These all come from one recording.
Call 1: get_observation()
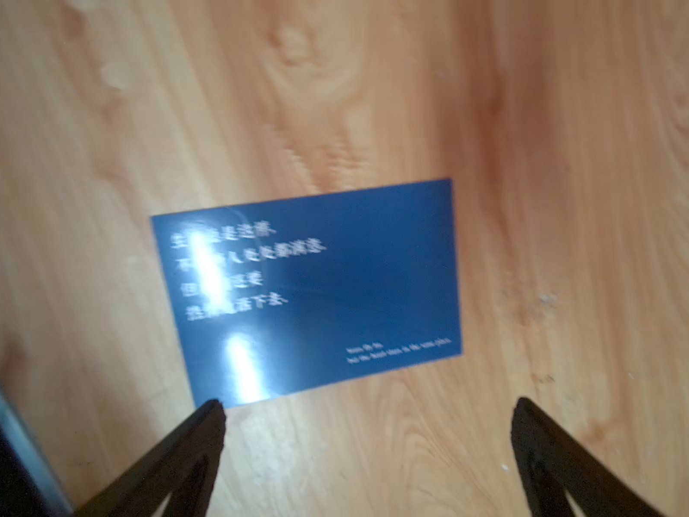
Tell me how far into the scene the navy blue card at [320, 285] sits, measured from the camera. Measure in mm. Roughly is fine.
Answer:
146 mm.
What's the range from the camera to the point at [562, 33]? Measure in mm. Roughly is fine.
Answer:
134 mm.
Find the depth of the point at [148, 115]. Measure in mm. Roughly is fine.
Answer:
128 mm.
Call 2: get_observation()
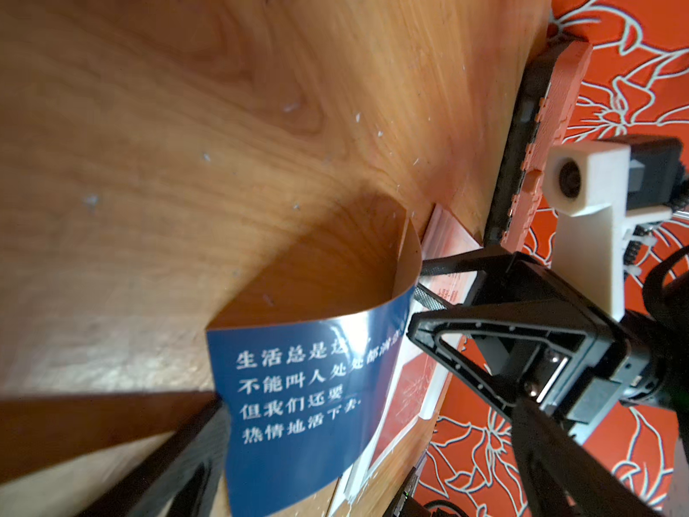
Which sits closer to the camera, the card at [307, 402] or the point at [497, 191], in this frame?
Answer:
The card at [307, 402].
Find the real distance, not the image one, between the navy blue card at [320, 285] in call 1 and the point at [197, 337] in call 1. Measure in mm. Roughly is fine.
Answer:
63 mm.
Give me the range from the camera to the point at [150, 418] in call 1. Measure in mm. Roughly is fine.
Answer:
152 mm.
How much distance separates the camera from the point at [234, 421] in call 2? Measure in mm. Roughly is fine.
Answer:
97 mm.
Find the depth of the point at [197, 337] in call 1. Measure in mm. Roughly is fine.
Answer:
146 mm.
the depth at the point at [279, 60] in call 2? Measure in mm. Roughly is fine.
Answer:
71 mm.
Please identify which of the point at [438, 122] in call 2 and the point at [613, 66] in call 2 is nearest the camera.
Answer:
The point at [438, 122] in call 2.
